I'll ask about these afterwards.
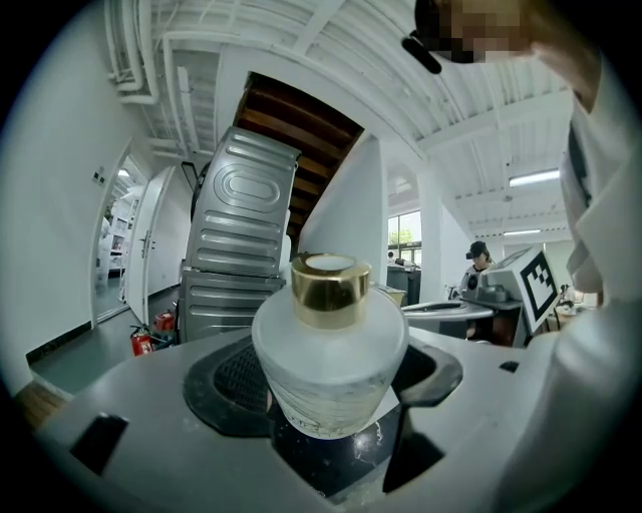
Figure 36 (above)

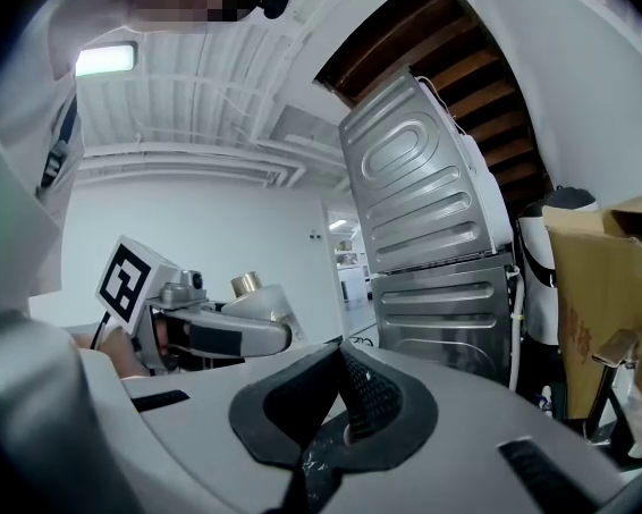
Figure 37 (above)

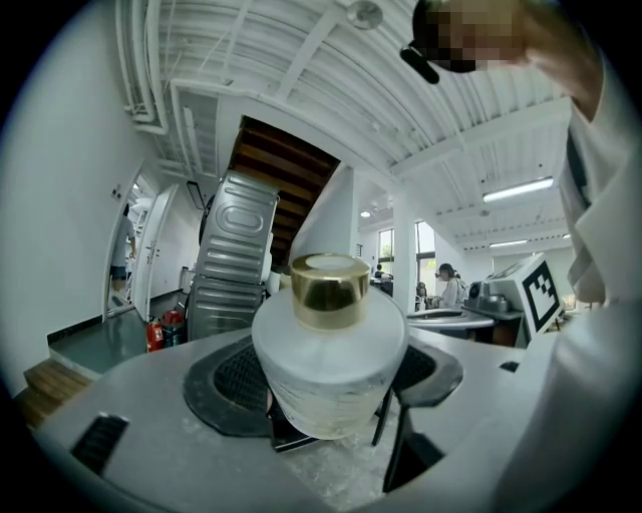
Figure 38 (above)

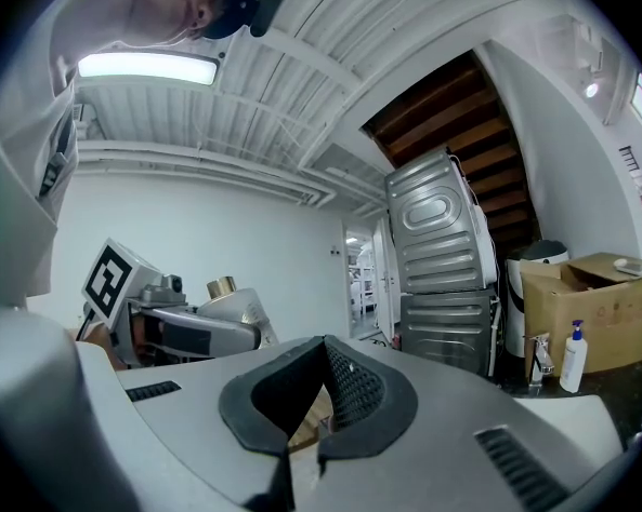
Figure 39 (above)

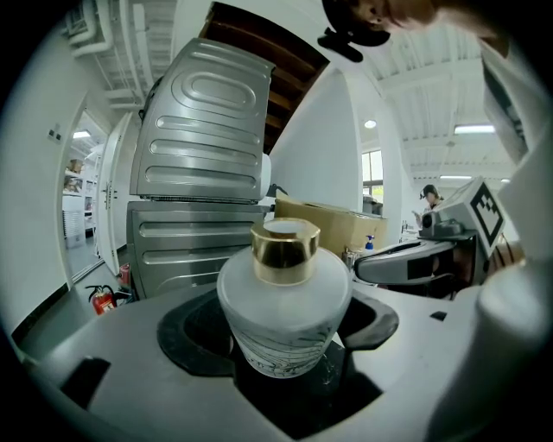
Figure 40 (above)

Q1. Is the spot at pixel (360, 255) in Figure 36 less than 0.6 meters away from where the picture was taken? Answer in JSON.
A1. {"value": false}

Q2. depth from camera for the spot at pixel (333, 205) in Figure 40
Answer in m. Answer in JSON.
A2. {"value_m": 1.0}

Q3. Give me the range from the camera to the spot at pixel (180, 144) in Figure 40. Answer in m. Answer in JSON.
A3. {"value_m": 0.3}

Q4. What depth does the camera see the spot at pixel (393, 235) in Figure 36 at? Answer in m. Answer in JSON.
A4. {"value_m": 6.5}

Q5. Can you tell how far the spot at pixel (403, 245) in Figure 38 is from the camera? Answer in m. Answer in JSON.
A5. {"value_m": 1.9}

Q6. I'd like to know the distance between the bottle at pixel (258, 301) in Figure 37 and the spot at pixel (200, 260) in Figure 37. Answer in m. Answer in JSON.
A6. {"value_m": 1.8}

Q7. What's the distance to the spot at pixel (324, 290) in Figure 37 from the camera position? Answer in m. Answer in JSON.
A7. {"value_m": 2.2}

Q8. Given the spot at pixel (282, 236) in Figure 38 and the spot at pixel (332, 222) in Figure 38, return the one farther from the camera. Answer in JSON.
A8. {"value": "spot at pixel (282, 236) in Figure 38"}

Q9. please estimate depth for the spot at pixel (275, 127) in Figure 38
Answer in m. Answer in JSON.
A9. {"value_m": 1.4}

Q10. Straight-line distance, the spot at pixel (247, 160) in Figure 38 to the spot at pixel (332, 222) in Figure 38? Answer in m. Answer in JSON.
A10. {"value_m": 1.3}

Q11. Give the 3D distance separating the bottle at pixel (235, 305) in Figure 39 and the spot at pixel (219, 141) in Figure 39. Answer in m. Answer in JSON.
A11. {"value_m": 2.2}

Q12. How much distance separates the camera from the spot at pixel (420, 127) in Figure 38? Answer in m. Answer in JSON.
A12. {"value_m": 1.2}

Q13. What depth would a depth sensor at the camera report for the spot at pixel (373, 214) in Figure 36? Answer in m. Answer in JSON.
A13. {"value_m": 1.3}

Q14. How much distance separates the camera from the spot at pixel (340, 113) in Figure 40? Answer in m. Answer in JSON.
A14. {"value_m": 1.0}

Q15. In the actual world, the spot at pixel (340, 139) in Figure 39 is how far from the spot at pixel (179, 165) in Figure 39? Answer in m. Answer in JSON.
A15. {"value_m": 1.8}

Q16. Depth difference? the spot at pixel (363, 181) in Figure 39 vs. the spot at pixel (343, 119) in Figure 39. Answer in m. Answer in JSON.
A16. {"value_m": 0.8}

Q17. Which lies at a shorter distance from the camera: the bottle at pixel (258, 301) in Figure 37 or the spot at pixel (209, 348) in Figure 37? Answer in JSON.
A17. {"value": "spot at pixel (209, 348) in Figure 37"}

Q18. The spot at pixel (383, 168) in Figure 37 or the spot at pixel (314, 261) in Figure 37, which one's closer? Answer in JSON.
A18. {"value": "spot at pixel (383, 168) in Figure 37"}

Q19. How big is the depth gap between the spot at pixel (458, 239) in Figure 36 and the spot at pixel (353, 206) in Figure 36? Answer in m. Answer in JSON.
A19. {"value_m": 2.6}

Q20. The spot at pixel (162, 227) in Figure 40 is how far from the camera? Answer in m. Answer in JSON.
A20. {"value_m": 0.3}

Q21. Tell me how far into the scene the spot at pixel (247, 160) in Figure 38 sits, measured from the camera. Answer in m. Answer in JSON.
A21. {"value_m": 1.5}

